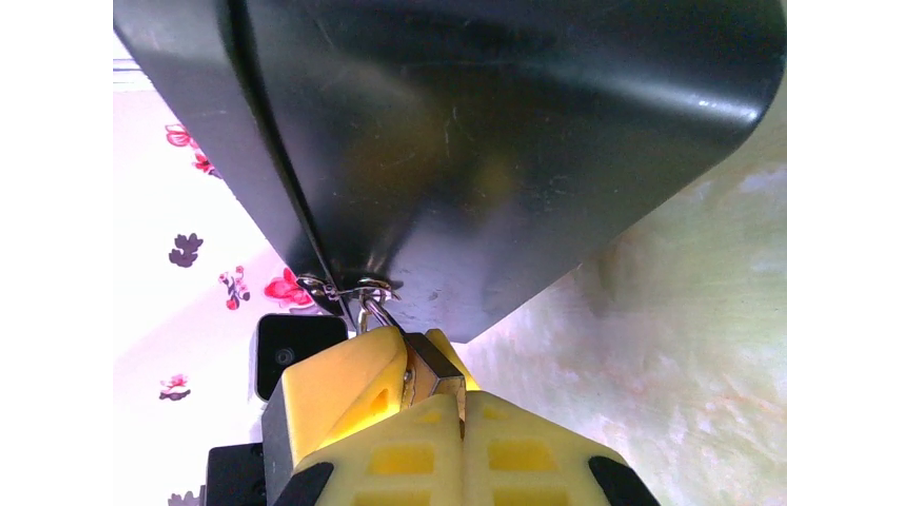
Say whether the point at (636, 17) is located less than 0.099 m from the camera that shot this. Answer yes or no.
Yes.
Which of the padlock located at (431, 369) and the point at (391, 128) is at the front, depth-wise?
The point at (391, 128).
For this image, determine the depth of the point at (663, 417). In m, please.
Approximately 0.155 m.
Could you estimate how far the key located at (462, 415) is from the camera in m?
Approximately 0.079 m.
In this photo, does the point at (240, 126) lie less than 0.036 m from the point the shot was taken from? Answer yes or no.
No.
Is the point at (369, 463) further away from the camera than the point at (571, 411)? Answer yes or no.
No.
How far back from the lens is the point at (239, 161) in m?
Approximately 0.079 m.
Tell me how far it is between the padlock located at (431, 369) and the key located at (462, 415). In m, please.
Approximately 0.021 m.
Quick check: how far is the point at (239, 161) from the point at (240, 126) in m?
Approximately 0.013 m.
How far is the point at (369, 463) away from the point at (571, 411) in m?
Approximately 0.197 m.
